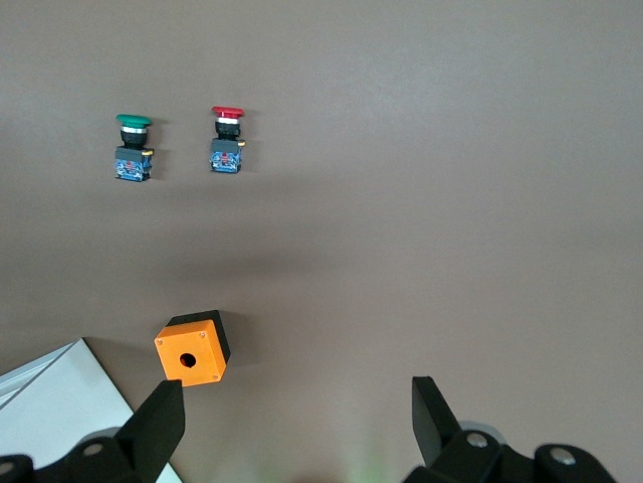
> Does reaching the red cap @ column 233, row 113 mean moving the hand left or right? Return JSON.
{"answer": "left"}
> How far past the fingertips, in the pointing direction, is the red cap @ column 233, row 113? (Unit: centimetres) Return JSON.
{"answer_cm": 32.1}
